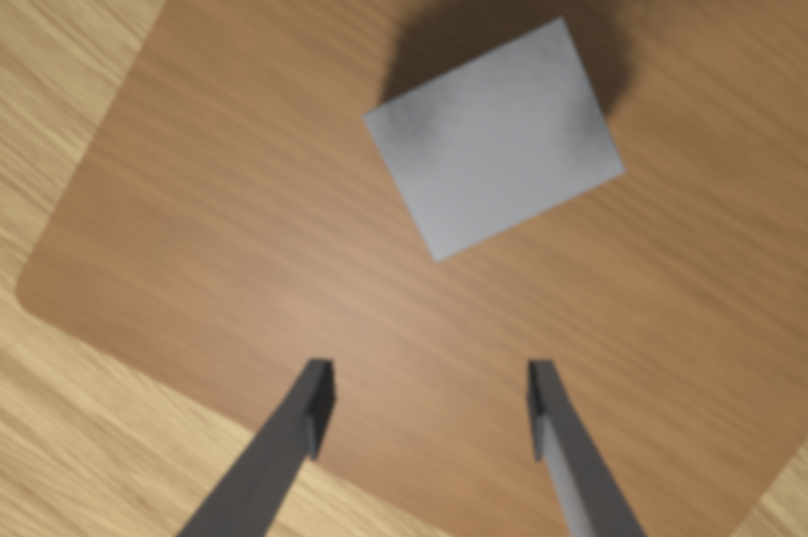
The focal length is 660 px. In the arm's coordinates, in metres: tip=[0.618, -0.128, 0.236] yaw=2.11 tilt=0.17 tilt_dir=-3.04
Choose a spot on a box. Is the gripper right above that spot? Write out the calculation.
Box: pixel (496, 141)
Spot straight below the gripper: (424, 242)
Offset right in the image ≈ 0.030 m
Offset up in the image ≈ 0.060 m
Image right, in the arm's axes = (cos(yaw), sin(yaw)) = (cos(2.11), sin(2.11)) = (-0.513, 0.858)
Image up, in the arm's axes = (-sin(yaw), cos(yaw)) = (-0.858, -0.513)
Move = offset right * image right + offset up * image up = 0.030 * (-0.513, 0.858) + 0.060 * (-0.858, -0.513) = (-0.067, -0.005) m
New position = tip + move = (0.618, -0.128) + (-0.067, -0.005) = (0.551, -0.133) m
Distance to move = sqrt((-0.067)^2 + (-0.005)^2) = 0.067 m
Lined up (within 0.02 m)? 0.067 >= 0.02, so no
